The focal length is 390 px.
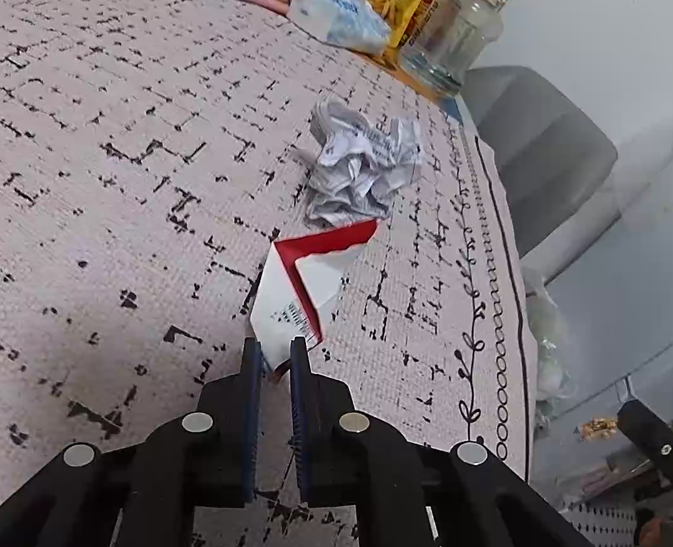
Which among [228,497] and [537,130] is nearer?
[228,497]

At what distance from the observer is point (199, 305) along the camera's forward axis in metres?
0.142

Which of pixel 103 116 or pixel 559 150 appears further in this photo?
pixel 559 150

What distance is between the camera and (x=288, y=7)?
1.473 feet

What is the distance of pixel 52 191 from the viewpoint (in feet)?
0.428

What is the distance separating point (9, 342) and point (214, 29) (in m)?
0.351

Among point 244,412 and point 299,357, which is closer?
point 244,412

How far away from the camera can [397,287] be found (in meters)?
0.212

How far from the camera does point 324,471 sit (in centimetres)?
6.9

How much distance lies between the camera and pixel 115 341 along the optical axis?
4.53 inches

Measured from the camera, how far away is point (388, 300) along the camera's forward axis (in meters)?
0.202

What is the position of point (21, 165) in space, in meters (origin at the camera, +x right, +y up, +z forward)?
(-0.142, 0.049, 0.127)

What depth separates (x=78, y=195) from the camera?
13.8 centimetres

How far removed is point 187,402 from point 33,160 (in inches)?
5.23

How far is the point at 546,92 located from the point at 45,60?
988mm

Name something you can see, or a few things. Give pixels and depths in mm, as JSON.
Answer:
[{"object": "tablecloth", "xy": [22, 203], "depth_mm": 119}, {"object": "crumpled paper ball", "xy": [359, 168], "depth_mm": 192}]

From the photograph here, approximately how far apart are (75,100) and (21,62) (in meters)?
0.068

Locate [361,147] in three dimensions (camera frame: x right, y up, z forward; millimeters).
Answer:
(14, 64, 188)
